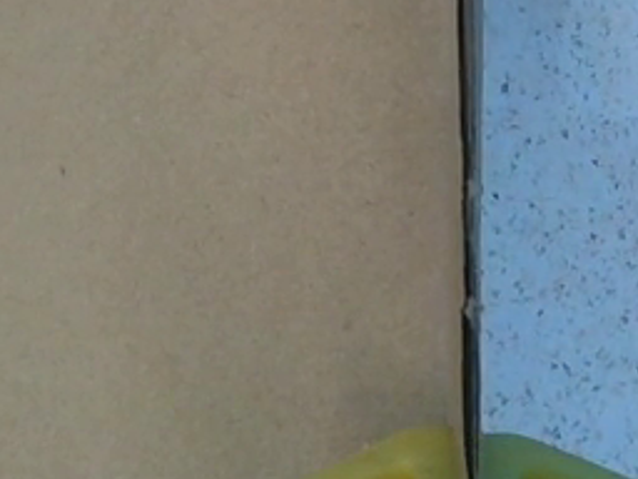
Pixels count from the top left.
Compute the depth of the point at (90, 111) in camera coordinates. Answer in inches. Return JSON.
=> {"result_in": 6.8}
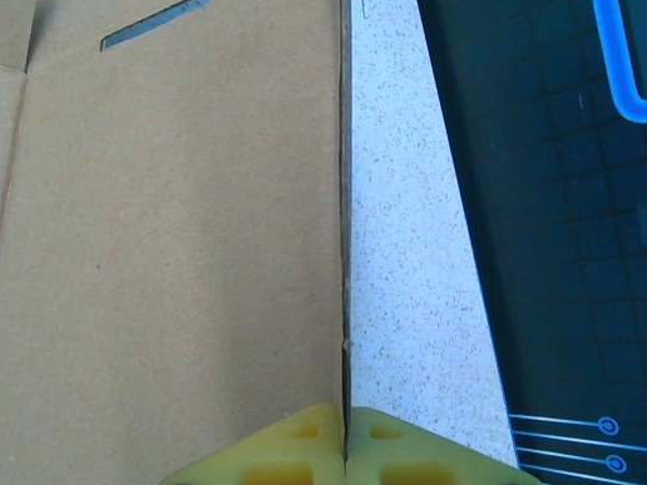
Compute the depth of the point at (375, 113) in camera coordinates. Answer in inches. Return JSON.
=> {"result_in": 16.0}
